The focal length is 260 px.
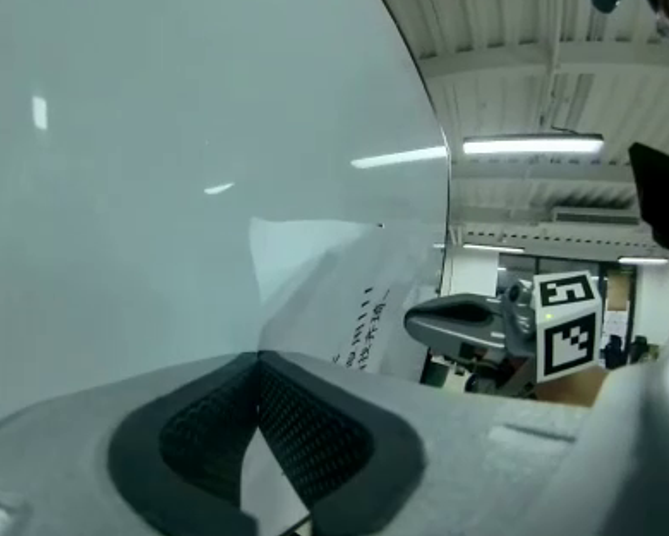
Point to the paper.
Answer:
(337, 286)

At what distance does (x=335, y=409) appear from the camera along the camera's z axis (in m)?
0.079

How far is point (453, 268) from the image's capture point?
18.312ft

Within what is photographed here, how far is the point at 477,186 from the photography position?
11.638ft

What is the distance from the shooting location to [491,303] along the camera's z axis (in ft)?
0.971

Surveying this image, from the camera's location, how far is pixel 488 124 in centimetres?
226.2

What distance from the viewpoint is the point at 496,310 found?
0.287 metres

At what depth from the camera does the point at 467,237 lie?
5.439 m

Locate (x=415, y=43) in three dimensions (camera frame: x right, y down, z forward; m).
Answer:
(0.691, -1.552, 1.503)

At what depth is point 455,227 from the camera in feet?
15.764
